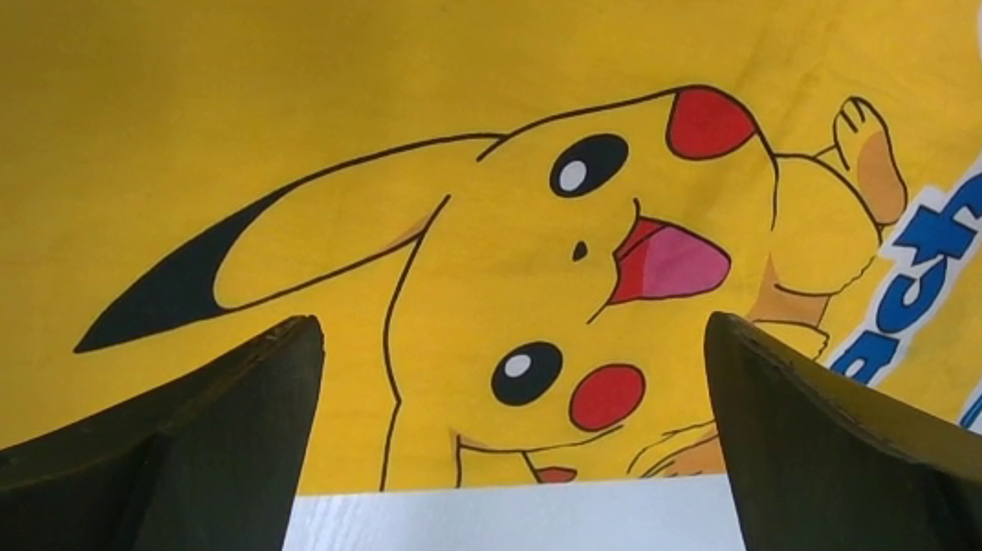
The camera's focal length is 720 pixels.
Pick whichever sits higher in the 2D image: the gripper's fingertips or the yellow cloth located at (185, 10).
The yellow cloth located at (185, 10).

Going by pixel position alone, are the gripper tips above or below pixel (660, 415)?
Above.

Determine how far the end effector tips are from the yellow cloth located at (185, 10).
10.7 centimeters.

